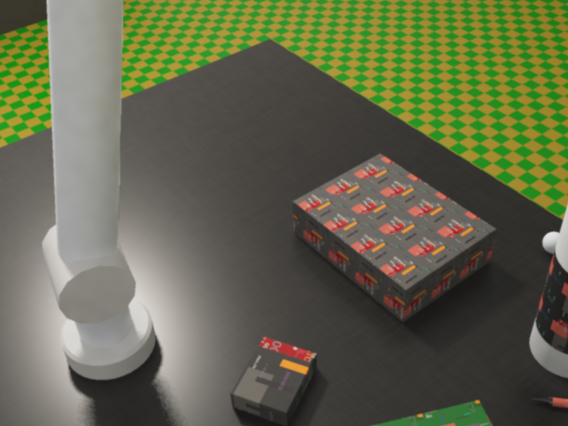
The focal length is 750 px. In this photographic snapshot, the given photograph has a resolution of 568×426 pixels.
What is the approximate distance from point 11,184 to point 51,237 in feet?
1.283

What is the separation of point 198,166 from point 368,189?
0.979 feet

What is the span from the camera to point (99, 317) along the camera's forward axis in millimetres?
827

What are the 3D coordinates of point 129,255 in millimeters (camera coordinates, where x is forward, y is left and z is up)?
(1045, 215, -60)

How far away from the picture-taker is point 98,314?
82.4cm

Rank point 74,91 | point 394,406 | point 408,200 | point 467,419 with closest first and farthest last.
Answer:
point 74,91
point 467,419
point 394,406
point 408,200

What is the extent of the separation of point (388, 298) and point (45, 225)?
1.688 feet

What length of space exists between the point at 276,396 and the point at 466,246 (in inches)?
12.29

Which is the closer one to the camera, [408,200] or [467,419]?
[467,419]

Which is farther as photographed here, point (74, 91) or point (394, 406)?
point (394, 406)

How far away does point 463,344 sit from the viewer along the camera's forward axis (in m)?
0.906

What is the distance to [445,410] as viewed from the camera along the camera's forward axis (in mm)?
766

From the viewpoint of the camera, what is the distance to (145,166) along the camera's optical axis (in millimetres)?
1197

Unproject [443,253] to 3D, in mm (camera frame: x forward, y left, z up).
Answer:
(939, -201, -51)

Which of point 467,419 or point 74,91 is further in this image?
point 467,419

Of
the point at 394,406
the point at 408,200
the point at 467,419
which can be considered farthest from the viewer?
the point at 408,200

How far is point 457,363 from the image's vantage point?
88.6 centimetres

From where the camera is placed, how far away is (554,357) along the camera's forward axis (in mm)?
855

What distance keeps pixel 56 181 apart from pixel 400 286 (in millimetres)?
417

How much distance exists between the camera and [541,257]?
101.1cm

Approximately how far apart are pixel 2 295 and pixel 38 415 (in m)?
0.209

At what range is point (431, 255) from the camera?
0.937 metres

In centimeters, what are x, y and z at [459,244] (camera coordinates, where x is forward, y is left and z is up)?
(95.0, -22.2, -4.0)
